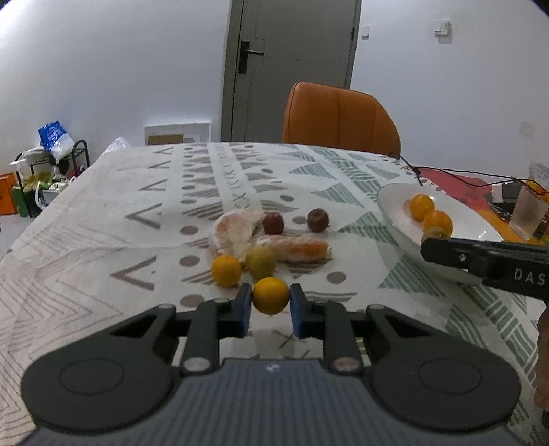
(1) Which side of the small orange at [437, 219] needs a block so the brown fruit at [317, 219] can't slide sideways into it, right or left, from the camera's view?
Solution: left
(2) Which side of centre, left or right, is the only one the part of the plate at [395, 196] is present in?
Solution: right
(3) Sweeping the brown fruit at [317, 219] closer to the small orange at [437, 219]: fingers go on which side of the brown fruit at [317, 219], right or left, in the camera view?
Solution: left
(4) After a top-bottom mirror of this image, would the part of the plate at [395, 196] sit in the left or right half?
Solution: right
